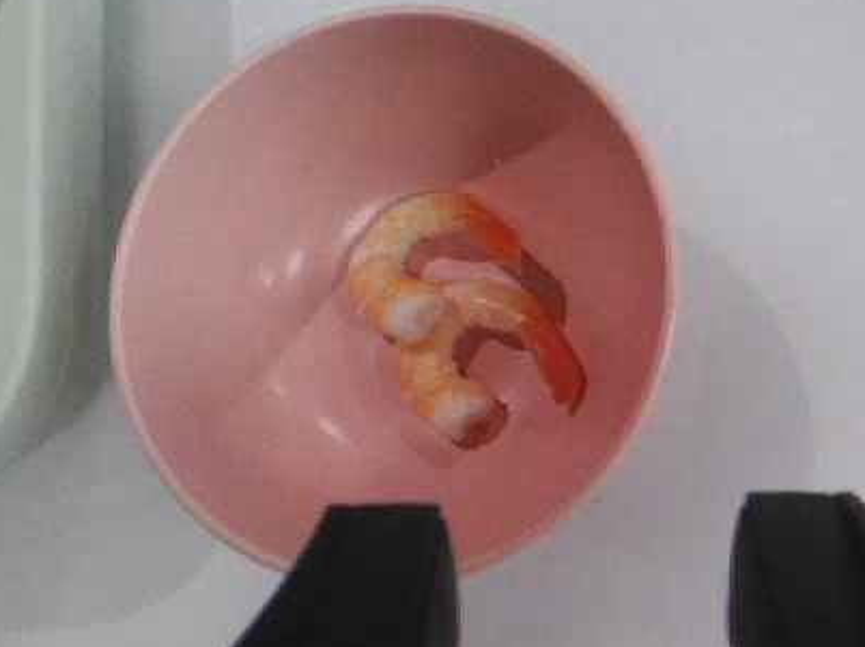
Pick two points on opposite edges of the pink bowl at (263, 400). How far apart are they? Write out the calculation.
True span ≈ 13.1 cm
Edge pixels: (112, 285), (672, 291)
Apparent span = sqrt((672 - 112)^2 + (291 - 285)^2) = 560 px
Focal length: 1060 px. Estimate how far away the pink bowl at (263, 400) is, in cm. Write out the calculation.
Distance = focal length * true span / apparent span = 1060 * 13.1 / 560 = 24.8 cm
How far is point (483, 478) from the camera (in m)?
0.270
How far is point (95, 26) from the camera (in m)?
0.297
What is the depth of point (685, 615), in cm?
27.3
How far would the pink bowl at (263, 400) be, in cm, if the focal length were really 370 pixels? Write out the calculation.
Distance = focal length * true span / apparent span = 370 * 13.1 / 560 = 8.7 cm
